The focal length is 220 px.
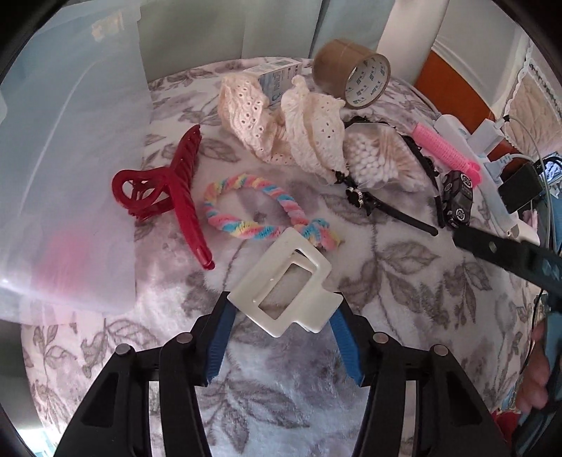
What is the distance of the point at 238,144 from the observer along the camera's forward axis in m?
0.179

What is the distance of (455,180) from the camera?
15.8 cm

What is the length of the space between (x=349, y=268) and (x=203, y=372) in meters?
0.109

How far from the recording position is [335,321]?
0.102m

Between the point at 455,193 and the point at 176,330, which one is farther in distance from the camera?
the point at 455,193

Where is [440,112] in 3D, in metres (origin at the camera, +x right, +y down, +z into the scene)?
(0.281, -0.224, 0.247)

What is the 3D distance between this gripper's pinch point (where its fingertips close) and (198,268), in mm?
56

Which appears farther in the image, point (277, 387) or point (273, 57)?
point (273, 57)

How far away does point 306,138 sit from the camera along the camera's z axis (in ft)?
0.379

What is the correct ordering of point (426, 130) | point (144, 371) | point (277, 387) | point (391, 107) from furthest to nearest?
point (391, 107) → point (426, 130) → point (277, 387) → point (144, 371)

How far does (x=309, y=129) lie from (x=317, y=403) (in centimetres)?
16.6

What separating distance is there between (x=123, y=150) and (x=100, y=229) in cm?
10.5

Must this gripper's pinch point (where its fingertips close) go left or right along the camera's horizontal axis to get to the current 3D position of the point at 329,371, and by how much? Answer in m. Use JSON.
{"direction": "right", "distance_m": 0.030}

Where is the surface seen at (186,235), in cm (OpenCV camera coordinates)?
(-5.4, -0.3, 11.6)

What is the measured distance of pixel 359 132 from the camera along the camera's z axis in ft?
0.509

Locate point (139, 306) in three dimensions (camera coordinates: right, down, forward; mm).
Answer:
(-96, 44, 120)

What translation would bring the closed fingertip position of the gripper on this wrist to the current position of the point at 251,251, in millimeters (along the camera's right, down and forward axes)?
(-19, -28, 10)

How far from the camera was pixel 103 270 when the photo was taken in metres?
0.125

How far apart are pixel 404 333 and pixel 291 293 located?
8.6cm

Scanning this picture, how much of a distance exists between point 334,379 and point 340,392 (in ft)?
0.034

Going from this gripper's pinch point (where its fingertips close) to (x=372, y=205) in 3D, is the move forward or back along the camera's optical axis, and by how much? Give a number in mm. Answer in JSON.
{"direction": "forward", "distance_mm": 21}

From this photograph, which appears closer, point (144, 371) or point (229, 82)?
point (144, 371)

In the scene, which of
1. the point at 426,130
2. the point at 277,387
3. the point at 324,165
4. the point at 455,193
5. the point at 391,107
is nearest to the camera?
the point at 277,387

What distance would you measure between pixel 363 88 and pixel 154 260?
0.314 m

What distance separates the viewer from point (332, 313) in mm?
102

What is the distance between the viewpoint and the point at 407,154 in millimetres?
158

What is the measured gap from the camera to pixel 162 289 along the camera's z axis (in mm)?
126
